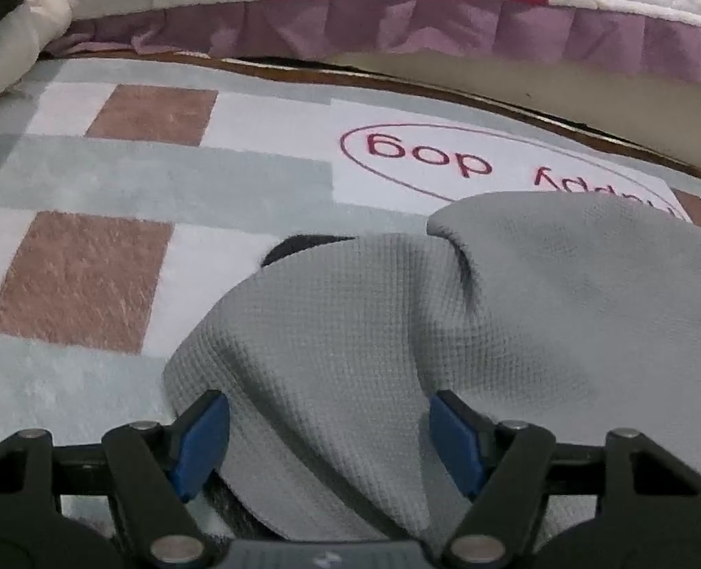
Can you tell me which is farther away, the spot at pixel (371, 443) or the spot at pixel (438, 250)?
The spot at pixel (438, 250)
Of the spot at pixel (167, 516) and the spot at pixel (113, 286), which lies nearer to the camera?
The spot at pixel (167, 516)
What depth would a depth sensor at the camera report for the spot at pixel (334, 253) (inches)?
About 7 inches
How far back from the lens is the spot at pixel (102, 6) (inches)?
About 12 inches
